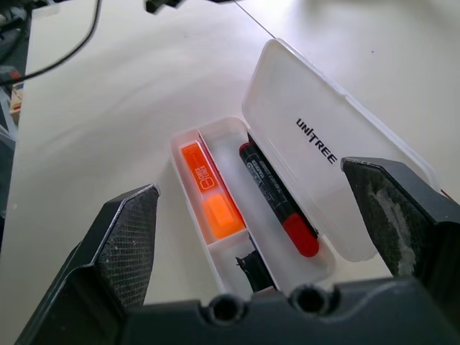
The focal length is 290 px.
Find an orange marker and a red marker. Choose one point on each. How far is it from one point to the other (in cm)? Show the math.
Orange marker: at (223, 215), depth: about 23.3 cm
Red marker: at (300, 233), depth: about 21.9 cm
Offset across the image: about 6.1 cm
Depth offset = 23.3 - 21.9 = 1.4 cm
Distance = sqrt(offset across the image^2 + depth offset^2) = sqrt(6.1^2 + 1.4^2) = 6.3 cm
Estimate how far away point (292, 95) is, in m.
0.252
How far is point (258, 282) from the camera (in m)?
0.210
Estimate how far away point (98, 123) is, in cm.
34.0
